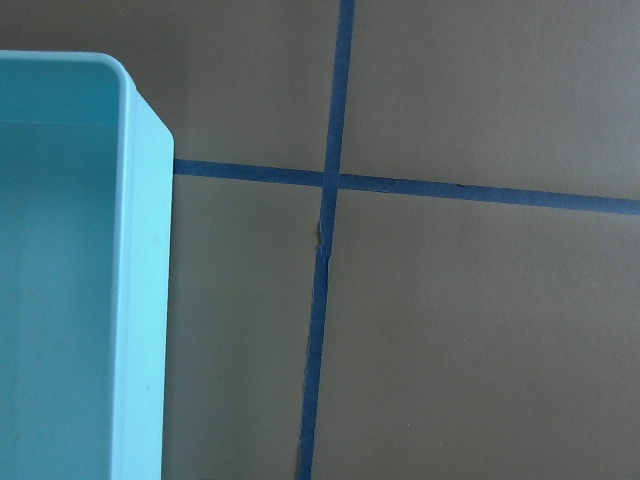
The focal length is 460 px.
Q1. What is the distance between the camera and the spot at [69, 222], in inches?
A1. 12.1 inches

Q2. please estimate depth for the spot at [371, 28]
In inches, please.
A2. 12.3 inches

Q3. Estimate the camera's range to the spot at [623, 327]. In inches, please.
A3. 12.6 inches

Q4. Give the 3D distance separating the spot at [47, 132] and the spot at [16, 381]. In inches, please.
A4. 6.6 inches

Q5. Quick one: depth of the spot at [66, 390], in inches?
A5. 12.2 inches

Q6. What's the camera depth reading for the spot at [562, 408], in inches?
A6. 12.6 inches

